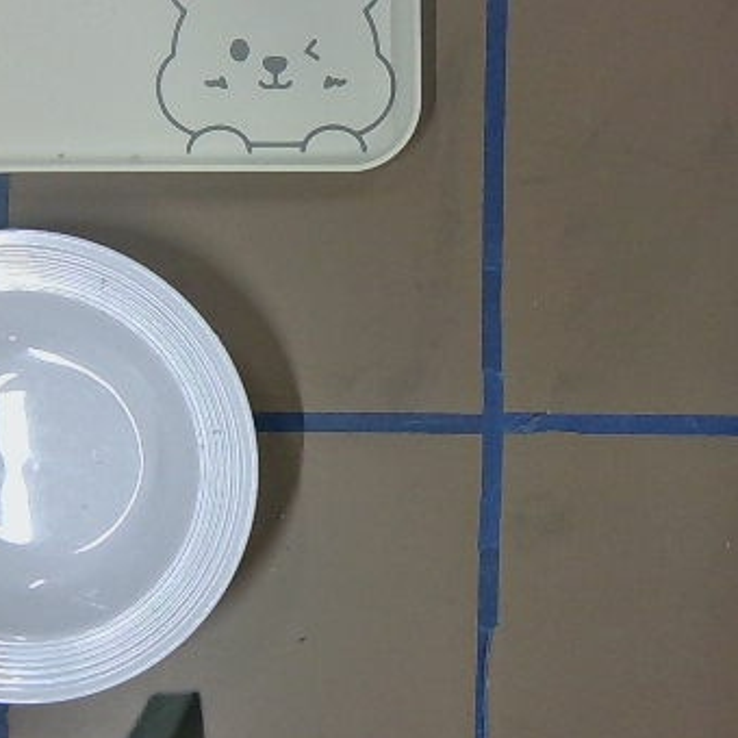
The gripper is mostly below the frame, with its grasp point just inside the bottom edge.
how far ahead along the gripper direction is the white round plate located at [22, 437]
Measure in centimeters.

Close to 33.8 centimeters.

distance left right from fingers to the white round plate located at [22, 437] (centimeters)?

Just about 21.5 centimeters left.

